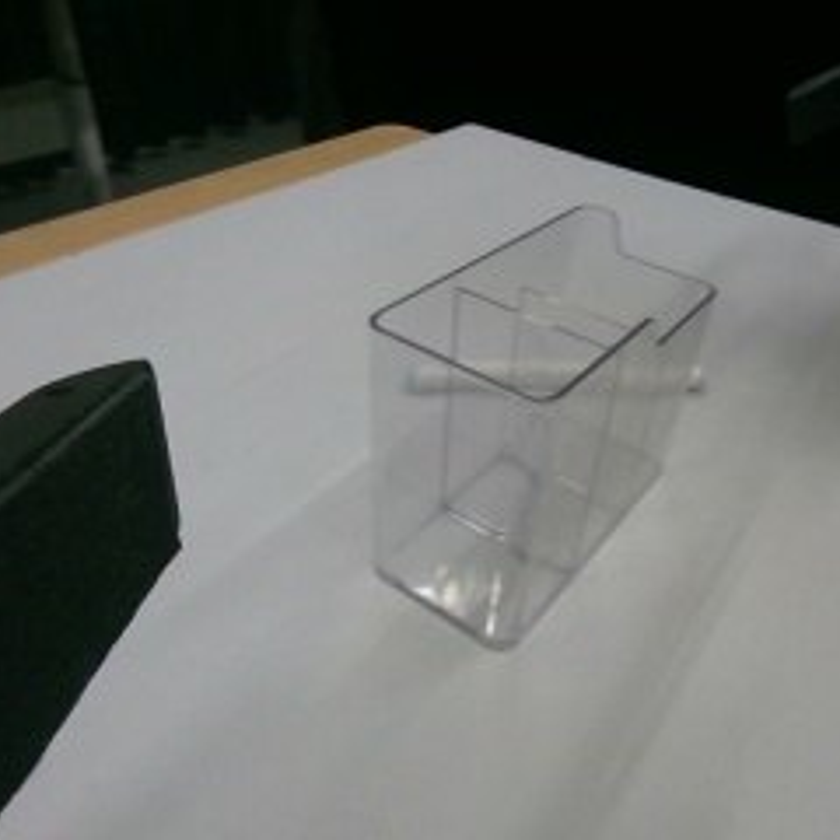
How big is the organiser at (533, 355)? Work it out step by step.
Real size ~ 15.4 cm
Edges: (383, 573), (622, 253)
Apparent size = sqrt((622 - 383)**2 + (573 - 253)**2) = 399 px
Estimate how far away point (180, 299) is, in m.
0.422
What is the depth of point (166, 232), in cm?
48.8
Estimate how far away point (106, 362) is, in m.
0.369
